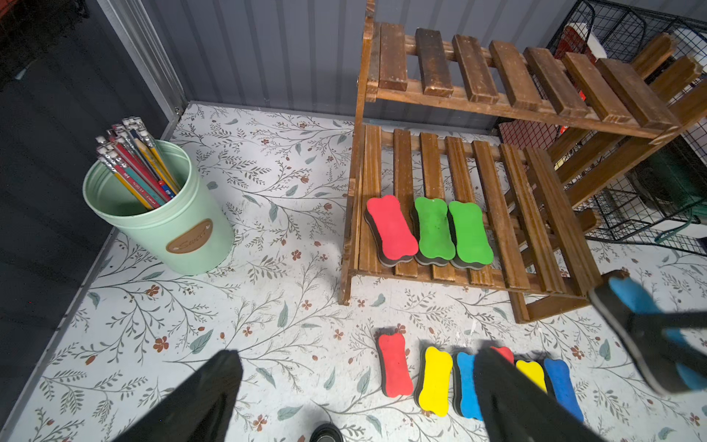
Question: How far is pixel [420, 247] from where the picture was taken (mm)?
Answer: 250 mm

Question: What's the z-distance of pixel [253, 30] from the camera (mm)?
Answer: 480 mm

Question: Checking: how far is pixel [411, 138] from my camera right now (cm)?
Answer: 36.1 cm

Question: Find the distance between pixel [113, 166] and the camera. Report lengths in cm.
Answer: 25.9 cm

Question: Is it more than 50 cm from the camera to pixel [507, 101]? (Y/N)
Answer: N

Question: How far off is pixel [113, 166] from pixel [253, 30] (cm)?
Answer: 37.0 cm

